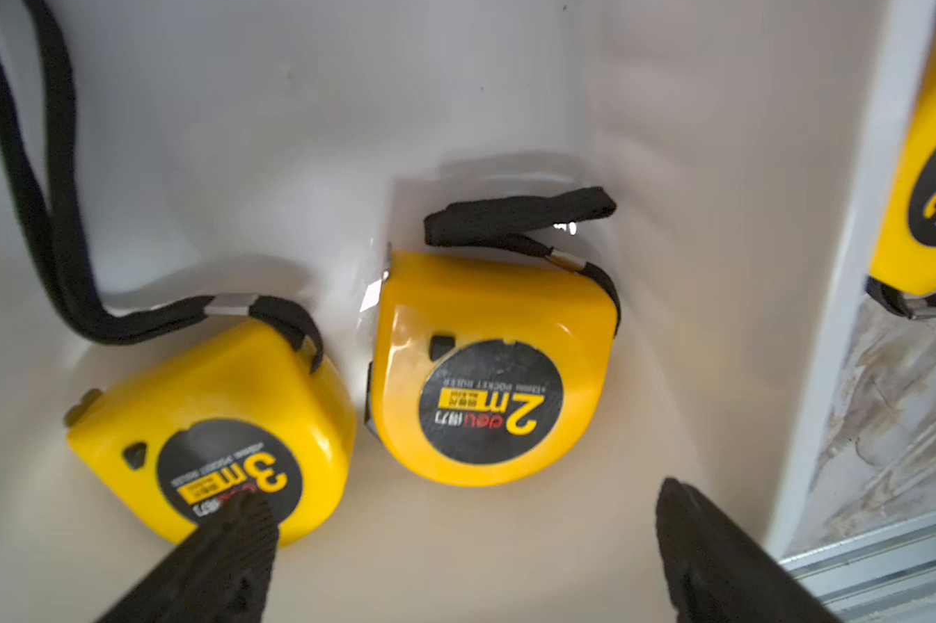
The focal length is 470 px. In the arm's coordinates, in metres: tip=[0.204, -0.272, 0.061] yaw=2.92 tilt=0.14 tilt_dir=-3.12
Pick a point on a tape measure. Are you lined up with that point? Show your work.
Tape measure: pixel (495, 337)
Spot straight below the gripper: (455, 429)
Offset right in the picture ≈ 0.010 m
Offset up in the picture ≈ 0.024 m
Picture right, in the arm's axes = (cos(yaw), sin(yaw)) = (cos(2.92), sin(2.92)) = (-0.976, 0.220)
Picture up, in the arm's axes = (-sin(yaw), cos(yaw)) = (-0.220, -0.976)
Move = offset right · picture right + offset up · picture up = 0.010 · (-0.976, 0.220) + 0.024 · (-0.220, -0.976) = (-0.015, -0.021) m
New position = tip + move = (0.204, -0.272) + (-0.015, -0.021) = (0.189, -0.293) m
Distance to move = √((-0.015)² + (-0.021)²) = 0.026 m
Lined up (within 0.02 m)? 0.026 ≥ 0.02, so no
